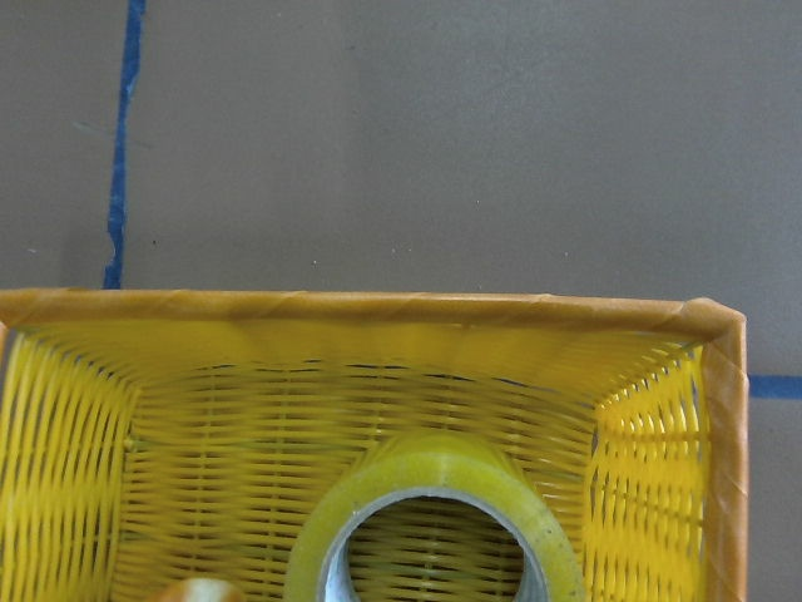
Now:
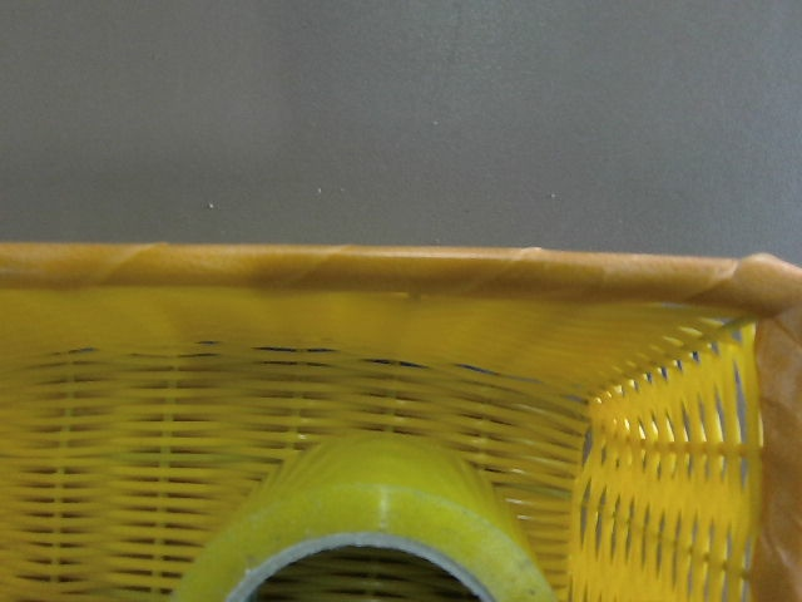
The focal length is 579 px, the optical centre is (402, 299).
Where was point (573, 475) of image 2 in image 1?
[585, 464]
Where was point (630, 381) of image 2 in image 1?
[624, 390]
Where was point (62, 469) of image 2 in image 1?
[204, 454]
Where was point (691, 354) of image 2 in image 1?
[662, 368]
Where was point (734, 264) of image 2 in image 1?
[681, 304]
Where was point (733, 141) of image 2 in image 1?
[703, 213]
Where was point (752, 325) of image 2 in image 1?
[700, 347]
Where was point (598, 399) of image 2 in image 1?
[602, 405]
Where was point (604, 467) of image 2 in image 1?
[607, 456]
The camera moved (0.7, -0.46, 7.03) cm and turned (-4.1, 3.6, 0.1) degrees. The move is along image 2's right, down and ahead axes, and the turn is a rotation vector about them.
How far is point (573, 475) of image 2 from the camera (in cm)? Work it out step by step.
In image 1: (585, 464)
Lens distortion: small
Corrected for the turn = (585, 464) rotated by (4.1, -3.6, -0.1) degrees = (543, 417)
Shift in y = 417 - 475 = -58 px
Pixels from centre = 417 - 299 = 118 px
Depth = (focal length * move down - pixels from centre * move ahead) / shift = (579 * (-0.46) - 118 * 7.03) / (-58) = (-266.34 - 829.54) / (-58) = -1095.88 / (-58) = 18.9 cm
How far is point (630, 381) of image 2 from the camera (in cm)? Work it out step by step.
In image 1: (624, 390)
Lens distortion: small
Corrected for the turn = (624, 390) rotated by (4.1, -3.6, -0.1) degrees = (582, 346)
Shift in x = 582 - 630 = -48 px
Pixels from centre = 582 - 402 = 180 px
Depth = (focal length * move right - pixels from centre * move ahead) / shift = (579 * 0.7 - 180 * 7.03) / (-48) = (405.3 - 1265.4) / (-48) = -860.1 / (-48) = 17.9 cm
